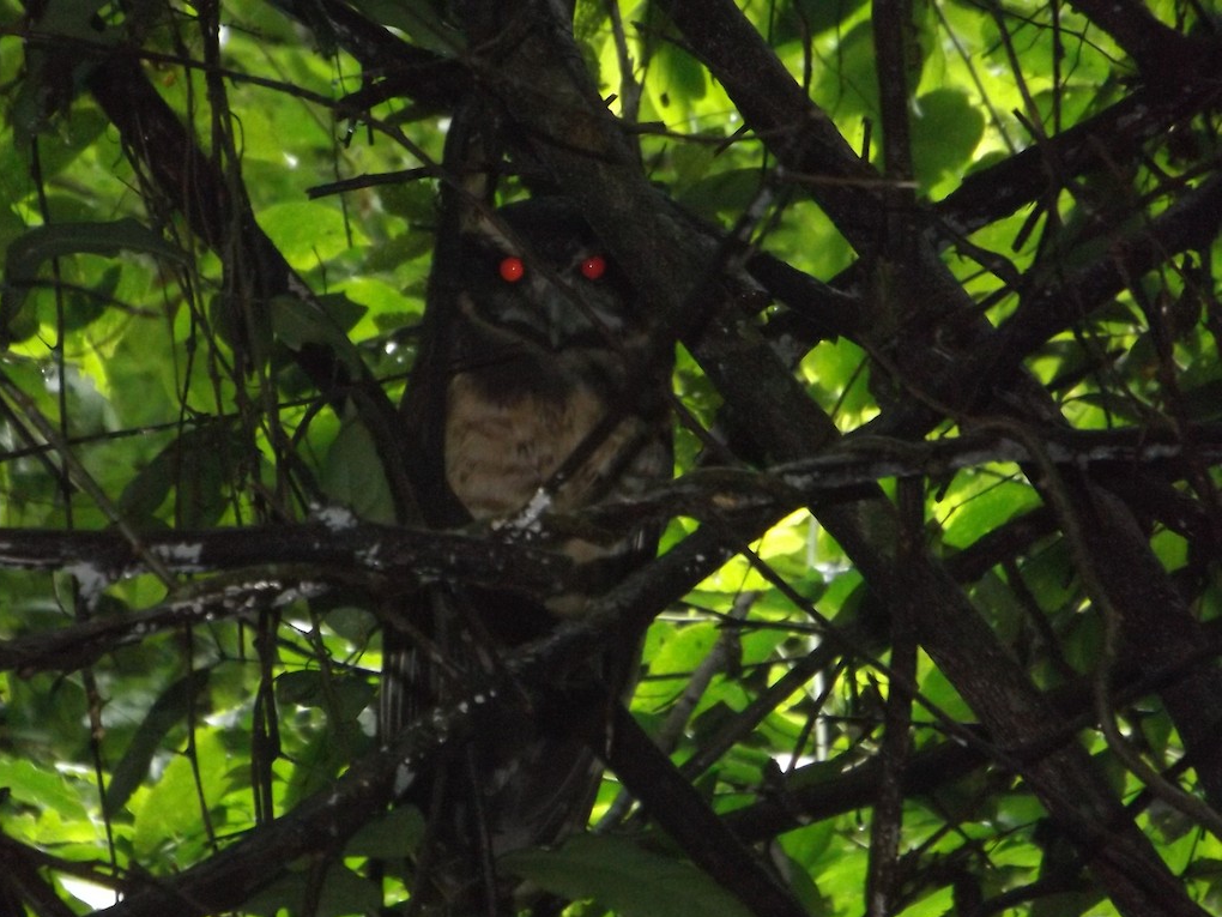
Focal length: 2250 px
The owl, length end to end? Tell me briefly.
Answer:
I'd put the owl at 0.49 meters.
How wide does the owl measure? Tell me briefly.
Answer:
Around 0.15 meters across.
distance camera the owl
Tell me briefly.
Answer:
Roughly 1.60 meters.
